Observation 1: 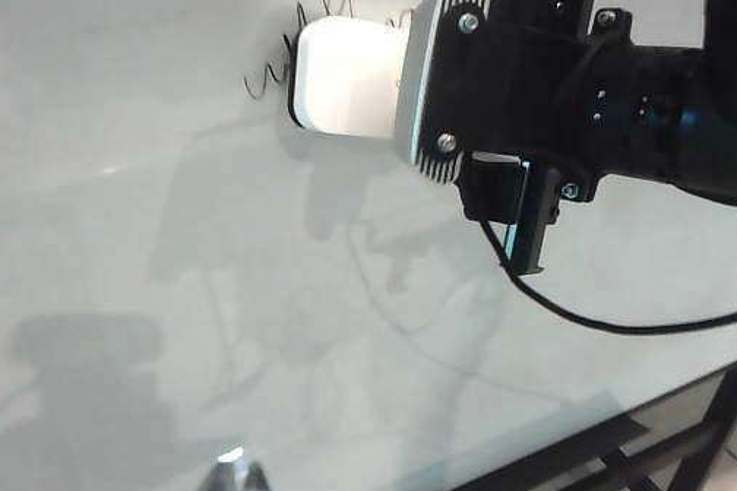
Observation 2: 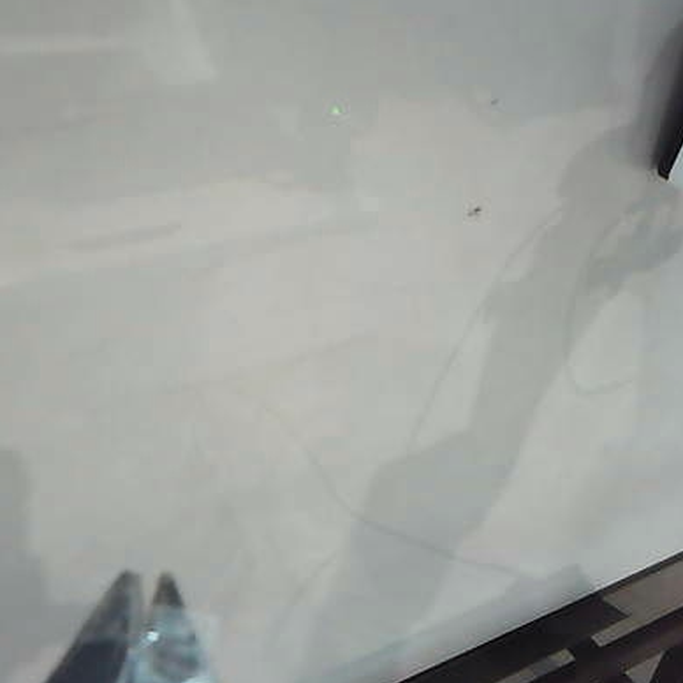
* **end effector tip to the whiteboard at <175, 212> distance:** 29.8 centimeters
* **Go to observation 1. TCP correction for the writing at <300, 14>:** Right: 0.5 centimeters, up: 0.4 centimeters
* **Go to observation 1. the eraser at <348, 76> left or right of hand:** Right
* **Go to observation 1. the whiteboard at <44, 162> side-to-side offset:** Left: 12.6 centimeters
